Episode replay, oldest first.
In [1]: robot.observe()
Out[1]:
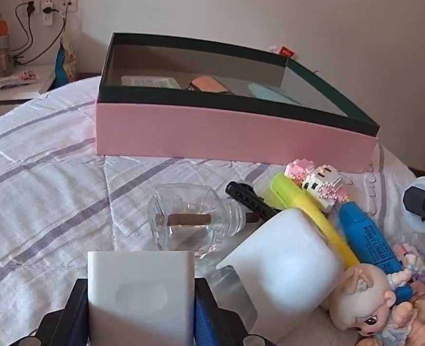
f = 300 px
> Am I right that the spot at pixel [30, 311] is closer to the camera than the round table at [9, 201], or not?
yes
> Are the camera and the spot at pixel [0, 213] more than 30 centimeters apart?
no
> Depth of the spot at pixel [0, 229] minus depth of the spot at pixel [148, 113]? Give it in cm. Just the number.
-7.9
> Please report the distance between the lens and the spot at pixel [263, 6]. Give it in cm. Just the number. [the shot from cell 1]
128.2
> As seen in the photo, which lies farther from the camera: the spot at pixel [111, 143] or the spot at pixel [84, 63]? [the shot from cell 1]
spot at pixel [84, 63]
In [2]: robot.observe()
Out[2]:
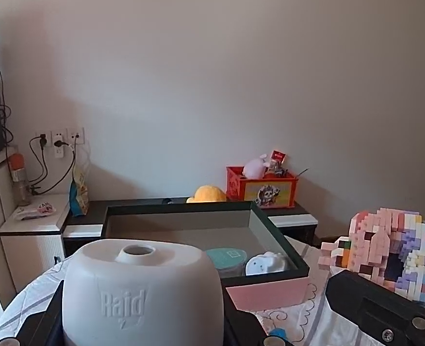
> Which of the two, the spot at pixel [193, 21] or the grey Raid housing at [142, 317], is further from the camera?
spot at pixel [193, 21]
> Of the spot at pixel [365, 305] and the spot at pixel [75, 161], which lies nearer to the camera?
spot at pixel [365, 305]
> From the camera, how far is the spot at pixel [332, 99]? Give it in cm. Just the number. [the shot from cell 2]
164.8
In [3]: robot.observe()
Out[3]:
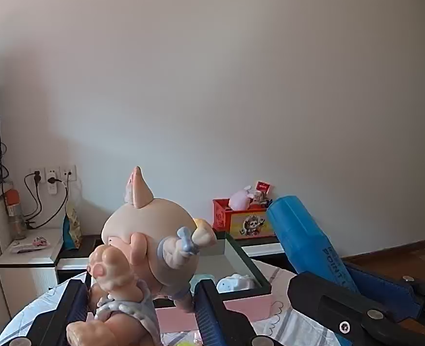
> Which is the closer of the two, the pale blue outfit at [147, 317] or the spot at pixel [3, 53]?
pale blue outfit at [147, 317]
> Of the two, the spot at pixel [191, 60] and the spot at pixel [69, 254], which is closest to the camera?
spot at pixel [69, 254]
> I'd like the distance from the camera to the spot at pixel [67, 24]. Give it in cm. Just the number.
130.7
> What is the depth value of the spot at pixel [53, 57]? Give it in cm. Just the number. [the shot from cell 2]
121.5
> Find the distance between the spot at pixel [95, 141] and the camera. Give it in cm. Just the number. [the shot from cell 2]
137.3
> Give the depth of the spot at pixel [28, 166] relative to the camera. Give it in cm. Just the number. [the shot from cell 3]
134.2
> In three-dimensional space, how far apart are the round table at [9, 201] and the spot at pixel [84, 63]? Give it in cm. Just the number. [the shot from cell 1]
127.6
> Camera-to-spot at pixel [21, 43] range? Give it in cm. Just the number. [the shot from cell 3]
124.4
